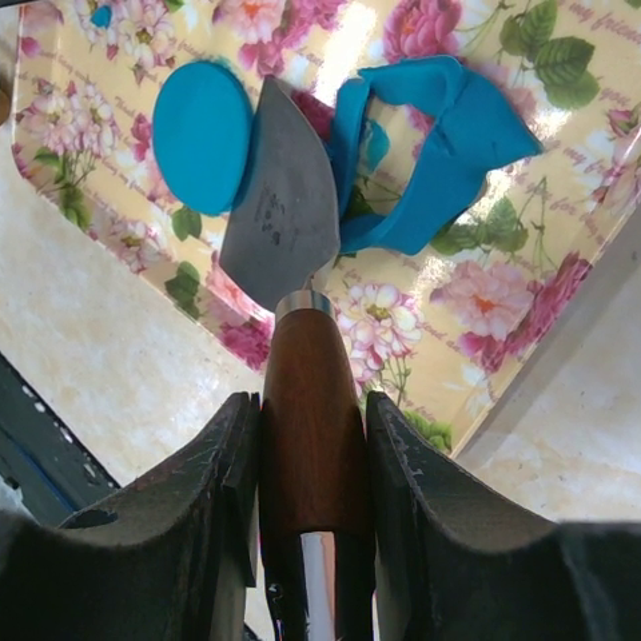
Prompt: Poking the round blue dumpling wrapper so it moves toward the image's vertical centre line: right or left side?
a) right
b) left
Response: b)

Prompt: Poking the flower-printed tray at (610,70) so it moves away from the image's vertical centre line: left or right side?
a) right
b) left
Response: b)

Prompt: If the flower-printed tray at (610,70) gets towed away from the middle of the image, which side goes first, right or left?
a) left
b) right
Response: b)

